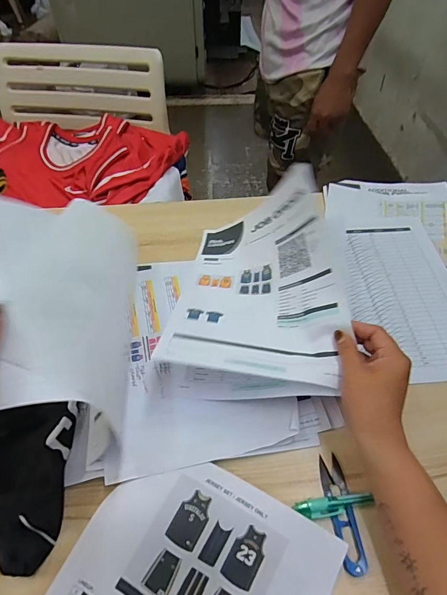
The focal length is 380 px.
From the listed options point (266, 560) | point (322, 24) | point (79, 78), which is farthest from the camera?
point (79, 78)

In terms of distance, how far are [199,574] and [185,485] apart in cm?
7.3

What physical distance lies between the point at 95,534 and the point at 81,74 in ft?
3.202

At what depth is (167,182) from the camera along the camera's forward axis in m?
0.791

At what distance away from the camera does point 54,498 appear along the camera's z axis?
0.368 m

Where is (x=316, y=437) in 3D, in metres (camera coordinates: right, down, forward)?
(0.101, 0.153, 0.411)

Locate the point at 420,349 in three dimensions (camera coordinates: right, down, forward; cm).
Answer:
(24.6, 6.4, 47.2)

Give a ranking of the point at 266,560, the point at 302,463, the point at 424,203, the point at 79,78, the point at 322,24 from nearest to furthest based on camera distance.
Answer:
the point at 266,560 → the point at 302,463 → the point at 424,203 → the point at 322,24 → the point at 79,78

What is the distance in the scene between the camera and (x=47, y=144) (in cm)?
92.1

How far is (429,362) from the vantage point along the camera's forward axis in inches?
18.09

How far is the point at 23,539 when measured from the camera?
34.3 cm

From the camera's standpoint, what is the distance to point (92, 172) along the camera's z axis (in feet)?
2.735

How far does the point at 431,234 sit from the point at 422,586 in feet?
1.549

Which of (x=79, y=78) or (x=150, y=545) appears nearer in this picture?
(x=150, y=545)

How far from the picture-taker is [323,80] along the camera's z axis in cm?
85.7

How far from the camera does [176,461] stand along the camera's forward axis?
1.283 feet

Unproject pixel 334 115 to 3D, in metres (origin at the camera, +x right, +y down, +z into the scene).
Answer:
(0.256, -0.422, 0.875)

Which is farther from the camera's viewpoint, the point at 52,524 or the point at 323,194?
the point at 323,194

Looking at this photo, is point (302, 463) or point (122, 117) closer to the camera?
point (302, 463)

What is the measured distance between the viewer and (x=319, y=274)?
44.6cm

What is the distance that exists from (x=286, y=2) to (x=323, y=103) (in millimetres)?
239

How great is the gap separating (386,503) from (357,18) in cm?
87.6

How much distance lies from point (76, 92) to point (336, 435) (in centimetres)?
98.6
